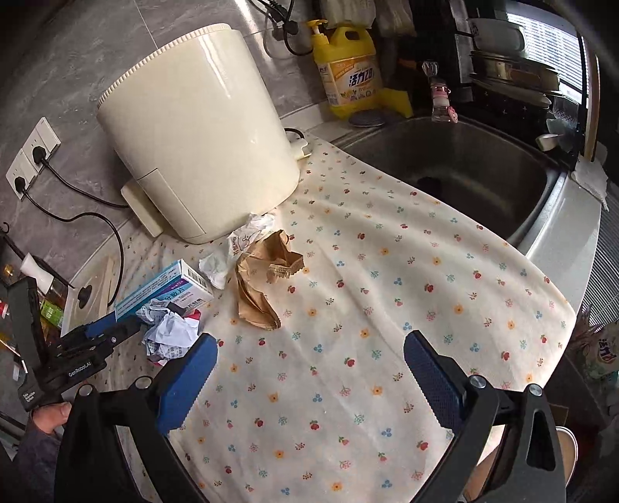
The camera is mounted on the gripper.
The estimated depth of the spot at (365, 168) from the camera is 12.1 inches.
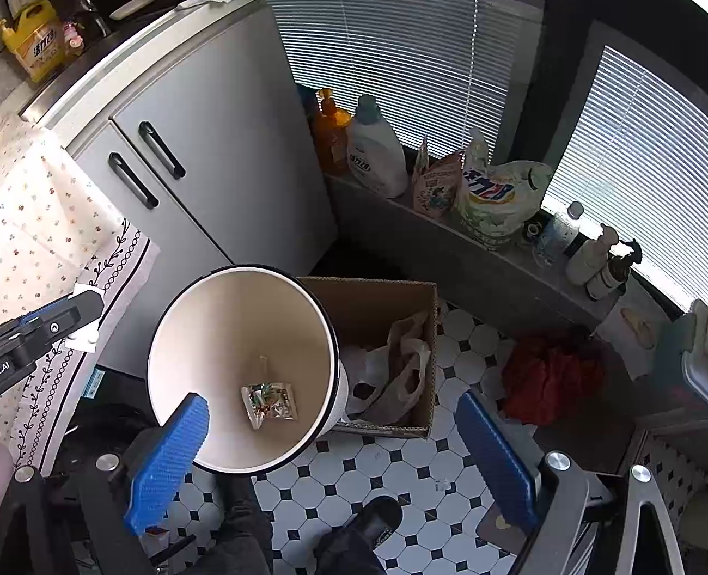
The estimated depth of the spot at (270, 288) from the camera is 15.9 inches.
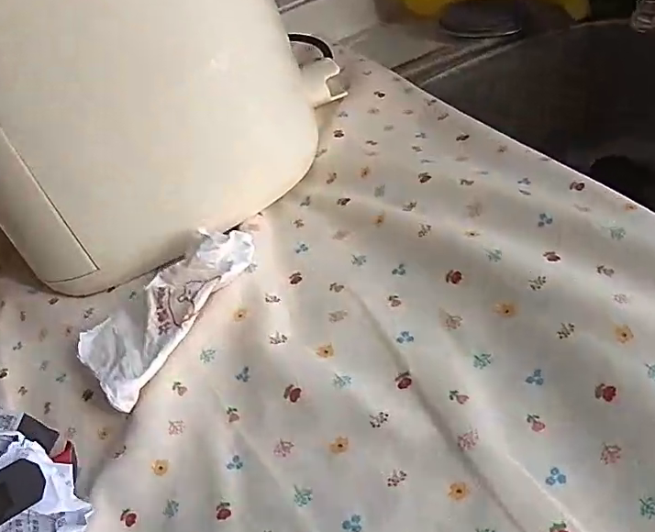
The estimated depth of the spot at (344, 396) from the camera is 8.7 inches.
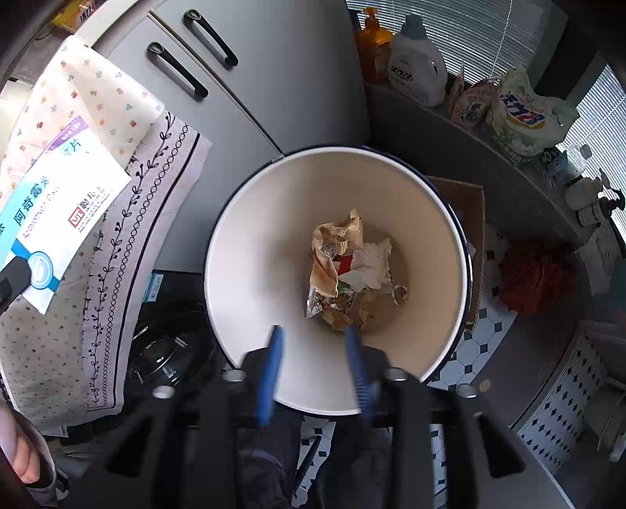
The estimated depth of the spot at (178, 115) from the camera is 9.4 inches.
